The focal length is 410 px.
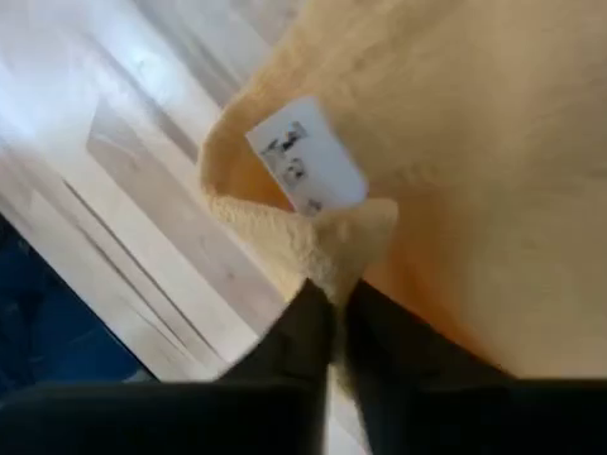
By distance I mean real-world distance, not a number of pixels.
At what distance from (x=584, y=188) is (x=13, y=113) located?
27.2 centimetres

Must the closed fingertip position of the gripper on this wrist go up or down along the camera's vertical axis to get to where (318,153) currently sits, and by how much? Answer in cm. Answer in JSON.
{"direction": "up", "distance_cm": 3.9}

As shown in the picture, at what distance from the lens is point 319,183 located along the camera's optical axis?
0.111 m

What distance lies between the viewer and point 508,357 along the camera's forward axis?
0.399 feet

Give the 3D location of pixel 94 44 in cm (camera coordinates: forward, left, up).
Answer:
(15.7, 8.2, 7.2)

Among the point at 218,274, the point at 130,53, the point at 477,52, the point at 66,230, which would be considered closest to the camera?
the point at 477,52

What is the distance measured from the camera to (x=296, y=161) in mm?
111

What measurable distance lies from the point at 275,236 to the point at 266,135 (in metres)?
0.028

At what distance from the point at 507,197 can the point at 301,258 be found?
0.167 ft

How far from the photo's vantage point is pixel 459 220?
0.105m

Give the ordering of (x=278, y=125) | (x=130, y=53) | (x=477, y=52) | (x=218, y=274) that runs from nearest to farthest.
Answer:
(x=477, y=52) < (x=278, y=125) < (x=130, y=53) < (x=218, y=274)

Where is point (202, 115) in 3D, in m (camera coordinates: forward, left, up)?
(0.146, 0.036, 0.040)

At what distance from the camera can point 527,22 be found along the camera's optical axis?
0.262 feet

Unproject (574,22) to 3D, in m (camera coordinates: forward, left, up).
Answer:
(0.076, -0.051, 0.038)

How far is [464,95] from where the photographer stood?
0.293ft

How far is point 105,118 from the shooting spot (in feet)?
0.589

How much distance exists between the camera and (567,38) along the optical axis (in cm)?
7.8

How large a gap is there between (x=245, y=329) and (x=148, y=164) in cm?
9.8

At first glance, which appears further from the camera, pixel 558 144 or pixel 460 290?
pixel 460 290

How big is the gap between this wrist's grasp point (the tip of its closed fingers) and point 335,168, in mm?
34

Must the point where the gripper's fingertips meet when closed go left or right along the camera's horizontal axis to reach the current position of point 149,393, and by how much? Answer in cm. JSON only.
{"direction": "left", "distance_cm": 2.1}

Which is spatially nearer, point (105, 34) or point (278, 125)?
point (278, 125)

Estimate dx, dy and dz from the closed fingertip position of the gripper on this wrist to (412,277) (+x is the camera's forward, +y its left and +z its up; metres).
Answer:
(0.013, -0.024, 0.004)

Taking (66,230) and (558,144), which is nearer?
(558,144)

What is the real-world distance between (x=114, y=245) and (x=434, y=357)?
23.3 cm

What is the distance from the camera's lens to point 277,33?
0.367ft
